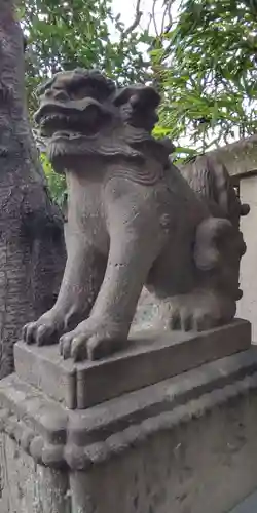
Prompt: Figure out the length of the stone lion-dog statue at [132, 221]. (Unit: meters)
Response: The longest measurement of the stone lion-dog statue at [132, 221] is around 0.80 m.

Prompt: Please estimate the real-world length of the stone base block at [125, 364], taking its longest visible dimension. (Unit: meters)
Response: Measured end to end, the stone base block at [125, 364] is approximately 0.67 m.

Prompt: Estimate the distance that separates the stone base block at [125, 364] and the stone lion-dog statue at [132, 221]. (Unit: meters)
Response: The stone base block at [125, 364] and the stone lion-dog statue at [132, 221] are 0.41 m apart.

